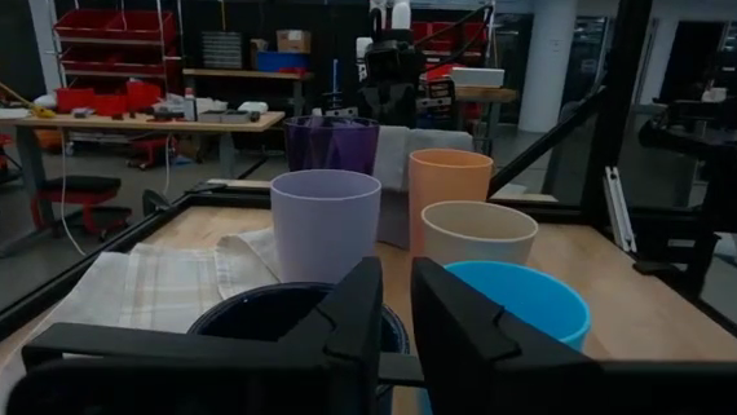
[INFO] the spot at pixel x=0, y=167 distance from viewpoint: 341 centimeters
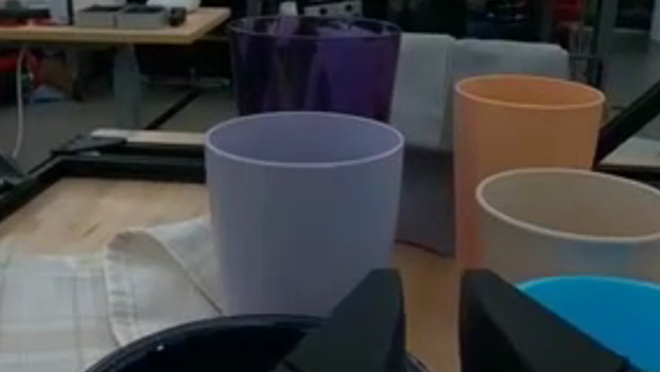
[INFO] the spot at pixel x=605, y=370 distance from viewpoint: 7 centimeters
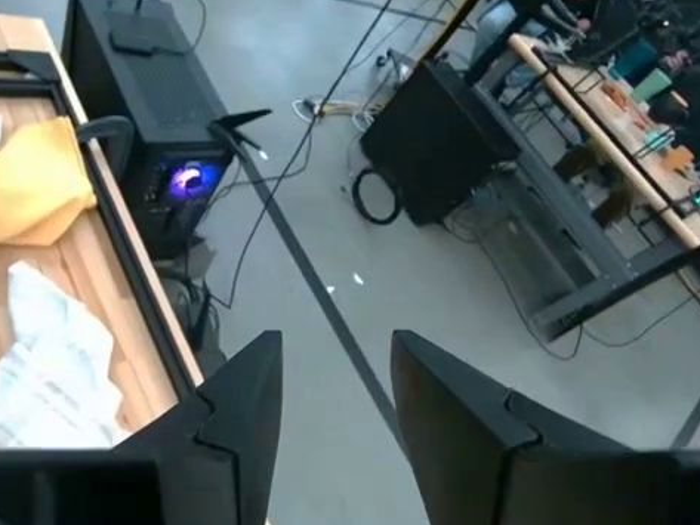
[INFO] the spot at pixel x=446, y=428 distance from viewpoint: 8 centimeters
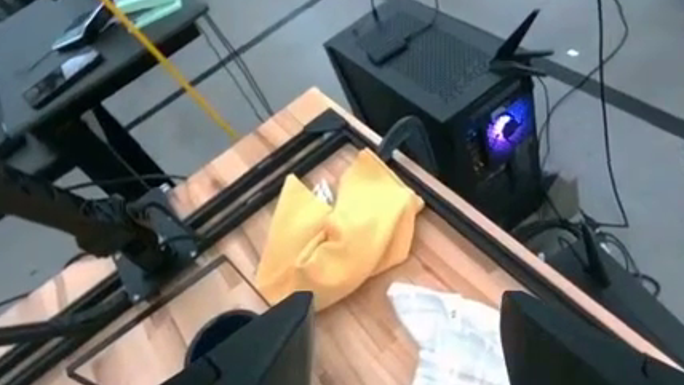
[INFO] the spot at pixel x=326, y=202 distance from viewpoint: 80 centimeters
